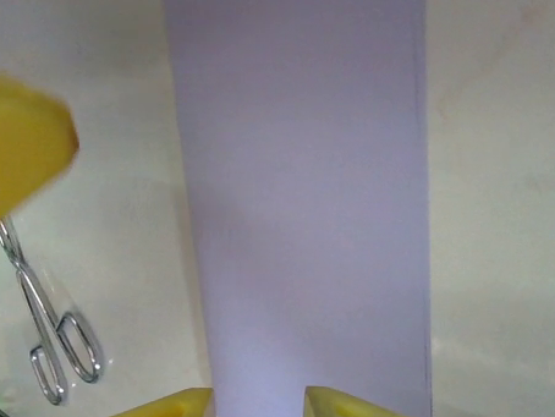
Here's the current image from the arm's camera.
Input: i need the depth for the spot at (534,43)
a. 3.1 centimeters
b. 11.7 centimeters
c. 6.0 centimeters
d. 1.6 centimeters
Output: b.
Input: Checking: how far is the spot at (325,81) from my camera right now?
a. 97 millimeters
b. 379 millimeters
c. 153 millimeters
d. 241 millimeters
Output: c.
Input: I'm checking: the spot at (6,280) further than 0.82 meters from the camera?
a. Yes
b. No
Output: b.
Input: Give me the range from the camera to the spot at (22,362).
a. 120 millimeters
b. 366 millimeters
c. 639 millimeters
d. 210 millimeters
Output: b.
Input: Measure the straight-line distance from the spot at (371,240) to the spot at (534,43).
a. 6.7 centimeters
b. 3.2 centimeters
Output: a.
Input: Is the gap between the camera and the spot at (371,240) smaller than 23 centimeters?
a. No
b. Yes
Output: b.
